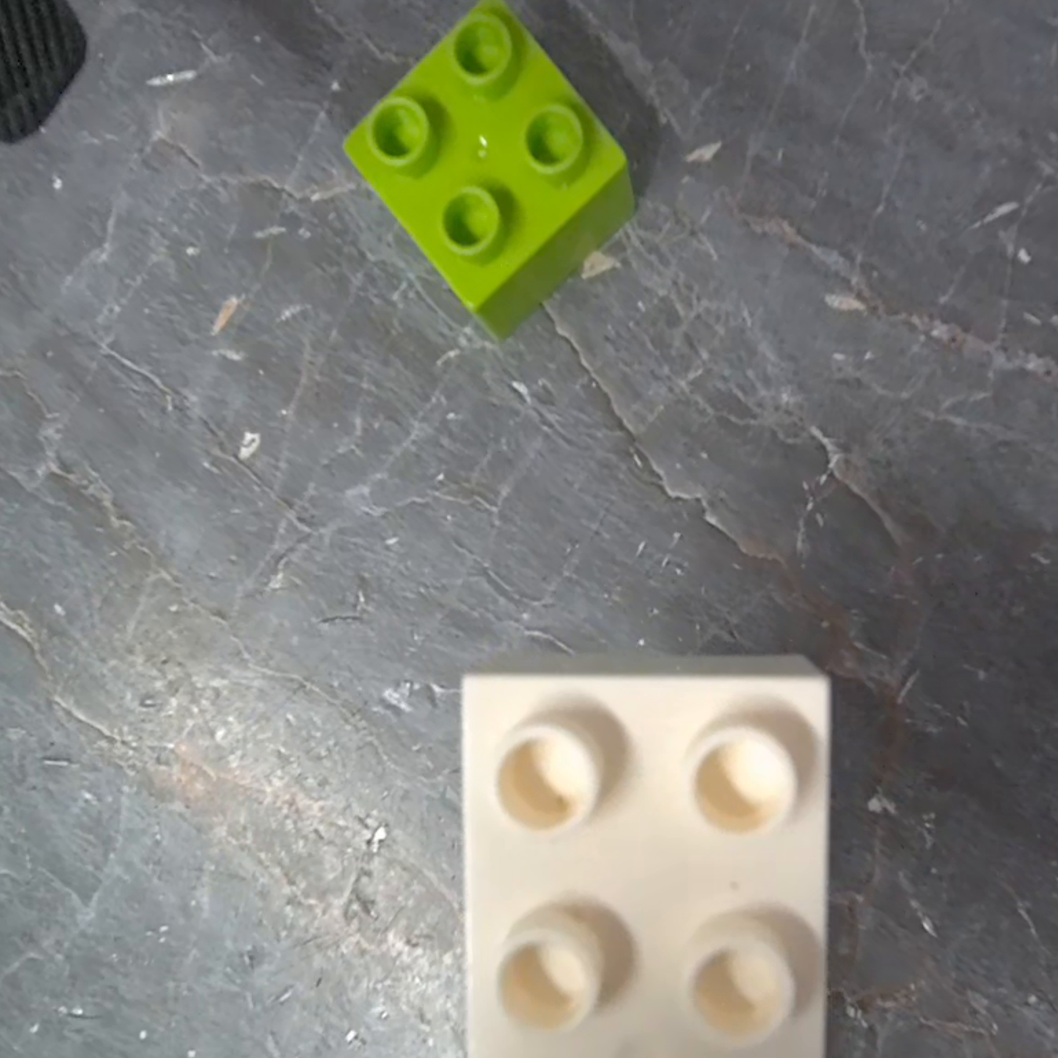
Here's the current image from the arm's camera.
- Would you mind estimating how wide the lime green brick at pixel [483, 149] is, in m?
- My estimate is 0.03 meters.
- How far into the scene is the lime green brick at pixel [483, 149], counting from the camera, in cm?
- 14 centimeters.
